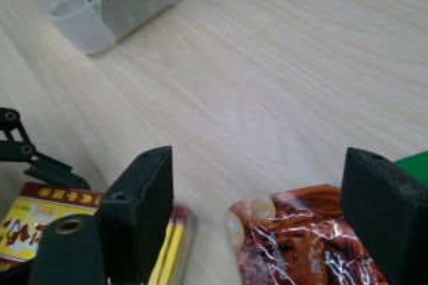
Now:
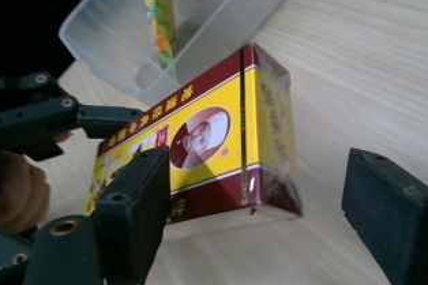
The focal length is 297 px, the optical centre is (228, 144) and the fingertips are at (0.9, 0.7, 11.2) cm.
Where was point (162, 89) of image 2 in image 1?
[84, 21]
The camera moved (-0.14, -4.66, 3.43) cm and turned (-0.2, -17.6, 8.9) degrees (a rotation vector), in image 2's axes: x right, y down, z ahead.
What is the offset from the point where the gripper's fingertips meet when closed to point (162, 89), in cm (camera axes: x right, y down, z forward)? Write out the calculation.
In image 1: (84, 21)
Lens distortion: small
With the camera's turn undone = (84, 21) rotated by (0.2, 17.6, -8.9) degrees = (169, 47)
Parallax in y = 47 - 89 = -42 px
Pixels from centre = 47 - 144 = -97 px
Depth = (focal length × move down - pixels from centre × move ahead) / parallax = (297 × (-4.66) - (-97) × 3.43) / (-42) = (-1384.02 - (-332.71)) / (-42) = -1051.31 / (-42) = 25.0 cm
Right of the camera = (x - centre x) × depth / focal length = (162 - 228) × 25.0 / 297 = -5.6 cm
Down from the camera = (y - centre y) × depth / focal length = (89 - 144) × 25.0 / 297 = -4.6 cm
From the fingertips = (right, down, depth) - fingertips = (-5.6, -4.6, 25.0) - (0.9, 0.7, 11.2) = (-6.5, -5.3, 13.8) cm
Is that point where the fingertips would close? no
